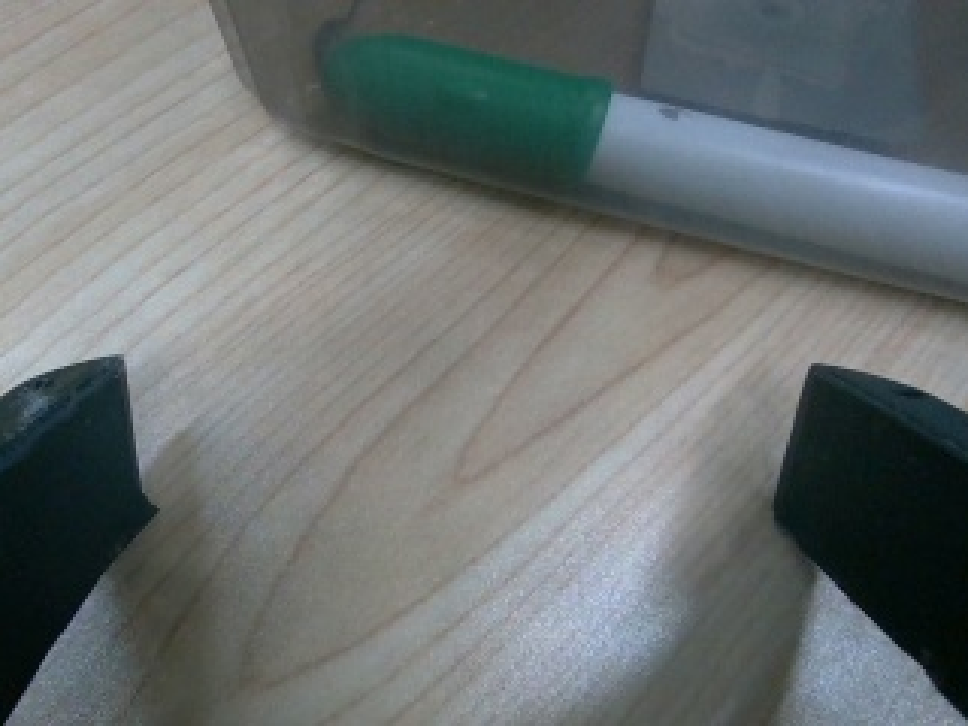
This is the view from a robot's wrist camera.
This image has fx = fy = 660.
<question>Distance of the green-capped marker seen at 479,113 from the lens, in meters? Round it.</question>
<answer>roughly 0.11 meters</answer>
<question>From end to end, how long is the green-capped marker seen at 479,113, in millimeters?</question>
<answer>roughly 46 millimeters</answer>
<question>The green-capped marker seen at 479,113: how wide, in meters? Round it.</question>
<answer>roughly 0.02 meters</answer>
